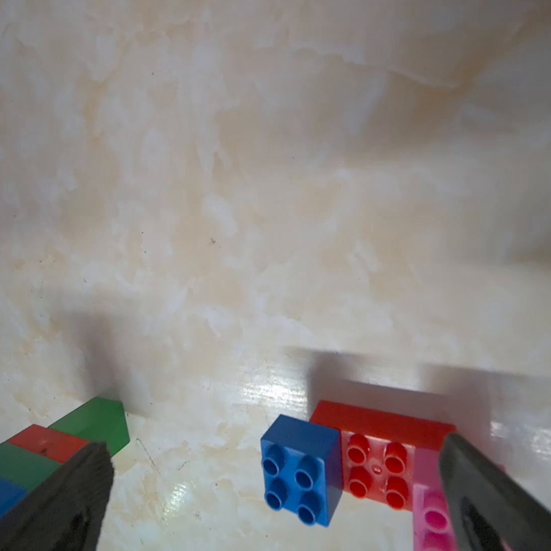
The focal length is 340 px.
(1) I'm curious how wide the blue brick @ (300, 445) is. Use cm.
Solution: 3.6 cm
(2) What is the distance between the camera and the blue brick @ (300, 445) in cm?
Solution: 15.1 cm
